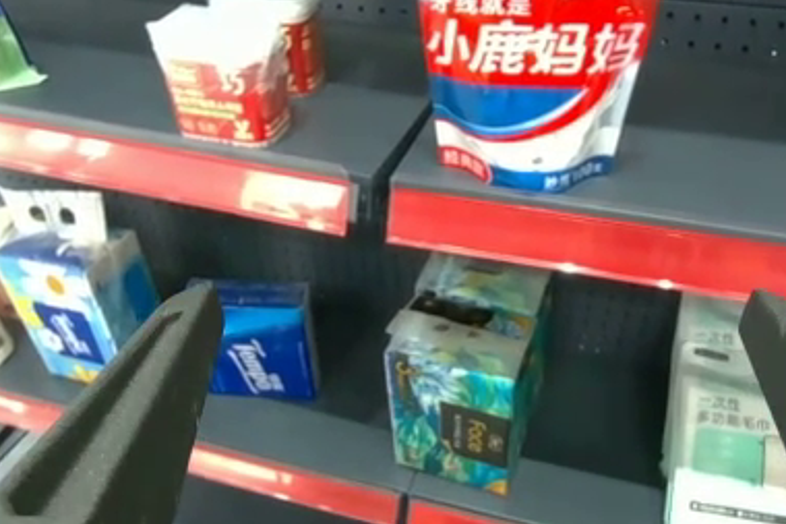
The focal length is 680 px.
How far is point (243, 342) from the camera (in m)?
0.753
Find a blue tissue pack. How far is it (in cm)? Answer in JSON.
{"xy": [267, 348], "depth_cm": 76.0}
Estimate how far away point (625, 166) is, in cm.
49.2
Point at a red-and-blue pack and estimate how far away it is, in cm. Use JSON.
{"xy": [534, 21], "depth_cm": 40.8}
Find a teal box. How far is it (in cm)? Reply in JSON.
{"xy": [79, 288], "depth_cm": 70.9}
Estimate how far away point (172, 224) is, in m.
0.952
